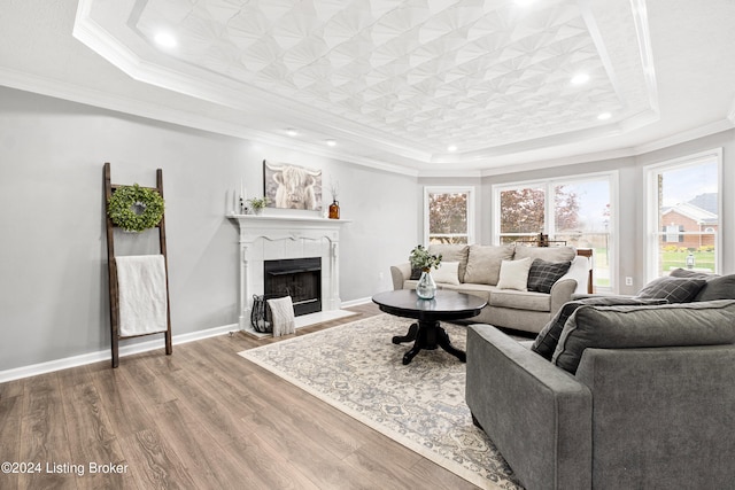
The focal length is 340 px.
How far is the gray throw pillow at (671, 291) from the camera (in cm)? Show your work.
Endpoints: (637, 295), (706, 281)
True size ≈ 39.2 cm
Size in pixels = √((706 − 637)² + (295 − 281)²) = 70 px
Depth = focal length × true size / size in pixels = 340 × 39.2 / 70 = 190.4 cm
